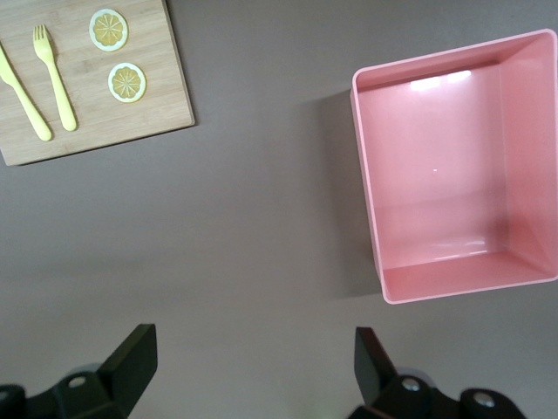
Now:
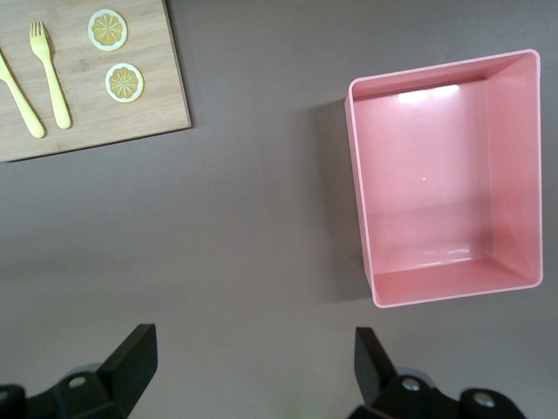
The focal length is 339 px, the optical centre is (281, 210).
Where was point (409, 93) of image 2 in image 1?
[417, 82]
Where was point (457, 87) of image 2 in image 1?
[468, 73]
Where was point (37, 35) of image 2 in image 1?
[41, 38]
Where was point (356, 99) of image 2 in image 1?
[361, 90]
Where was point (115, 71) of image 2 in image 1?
[117, 71]
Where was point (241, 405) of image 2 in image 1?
[254, 401]
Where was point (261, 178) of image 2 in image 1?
[266, 174]
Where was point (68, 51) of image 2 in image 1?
[71, 53]
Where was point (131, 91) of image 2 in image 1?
[134, 90]
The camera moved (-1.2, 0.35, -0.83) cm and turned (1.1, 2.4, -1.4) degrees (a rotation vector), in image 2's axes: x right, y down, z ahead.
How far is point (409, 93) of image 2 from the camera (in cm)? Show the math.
Same point in image 1: (417, 82)
Lens distortion: small
Corrected for the turn = (417, 82) rotated by (-1.1, -2.4, 1.4) degrees = (403, 94)
Parallax in x = 403 − 409 = -6 px, too small to triangulate
Depth ≈ 52.0 cm
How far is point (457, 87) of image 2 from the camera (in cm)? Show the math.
Same point in image 1: (468, 73)
Lens distortion: small
Corrected for the turn = (468, 73) rotated by (-1.1, -2.4, 1.4) degrees = (452, 88)
Parallax in x = 452 − 457 = -5 px, too small to triangulate
Depth ≈ 51.6 cm
